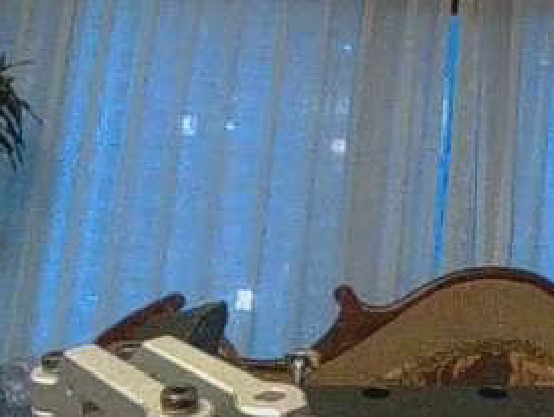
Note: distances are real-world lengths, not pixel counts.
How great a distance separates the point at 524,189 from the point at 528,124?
273mm

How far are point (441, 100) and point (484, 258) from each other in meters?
0.68

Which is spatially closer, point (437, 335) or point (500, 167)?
point (437, 335)

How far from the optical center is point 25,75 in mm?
3546

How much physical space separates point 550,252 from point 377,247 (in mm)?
710

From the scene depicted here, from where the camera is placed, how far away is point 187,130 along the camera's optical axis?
3429mm

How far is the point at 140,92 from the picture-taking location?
347.3cm

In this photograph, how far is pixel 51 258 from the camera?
11.446 feet

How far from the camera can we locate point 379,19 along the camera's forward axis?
3310mm

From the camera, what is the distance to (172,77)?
3.45 metres

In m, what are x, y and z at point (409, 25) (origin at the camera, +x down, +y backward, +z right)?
(-0.781, -3.287, 0.565)

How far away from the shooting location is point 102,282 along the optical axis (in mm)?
3448

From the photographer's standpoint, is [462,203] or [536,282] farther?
[462,203]

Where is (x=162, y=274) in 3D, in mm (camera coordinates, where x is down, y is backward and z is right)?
(266, -3408, -462)

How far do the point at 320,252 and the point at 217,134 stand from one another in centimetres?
66.4

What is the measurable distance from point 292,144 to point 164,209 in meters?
0.60

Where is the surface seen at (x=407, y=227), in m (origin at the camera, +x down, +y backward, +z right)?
(0.078, -3.239, 0.540)

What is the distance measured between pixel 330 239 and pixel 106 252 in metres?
0.94

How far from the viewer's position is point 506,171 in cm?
319.7

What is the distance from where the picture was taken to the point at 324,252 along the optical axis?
3295 mm

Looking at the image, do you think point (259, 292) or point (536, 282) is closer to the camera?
point (536, 282)
